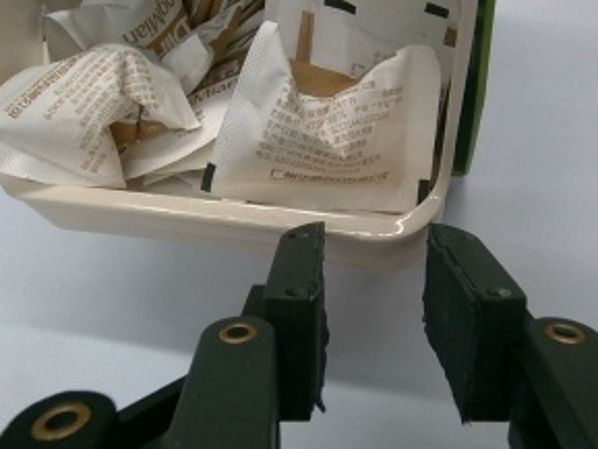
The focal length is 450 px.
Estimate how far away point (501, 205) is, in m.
0.174
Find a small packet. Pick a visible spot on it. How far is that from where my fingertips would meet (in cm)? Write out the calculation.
Where the fingertips would meet: at (374, 259), depth ≈ 11.2 cm
Small packet: at (34, 133), depth ≈ 9.7 cm
Ahead = object depth - fingertip depth = 9.7 - 11.2 = -1.5 cm
Right of the fingertips ≈ -7.5 cm
Down from the fingertips ≈ -2.8 cm
Total distance = √(ahead² + right² + down²) = √((-1.5)² + (-7.5)² + (-2.8)²) = 8.1 cm
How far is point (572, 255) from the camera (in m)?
0.158
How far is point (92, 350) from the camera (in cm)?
16.7
